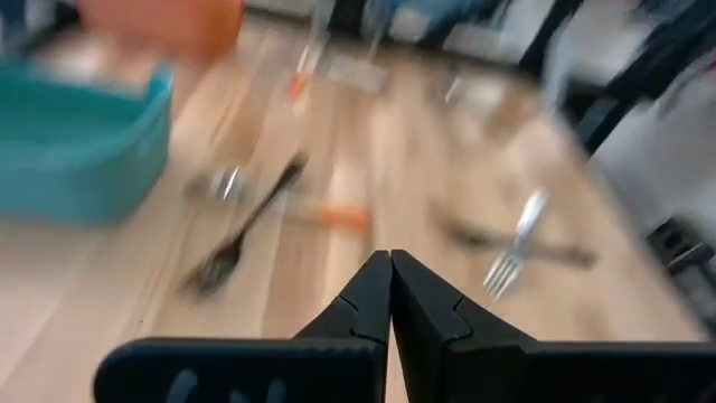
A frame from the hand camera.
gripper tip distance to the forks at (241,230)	0.231 meters.
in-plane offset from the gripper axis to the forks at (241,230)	Left 0.114 meters, down 0.071 meters.
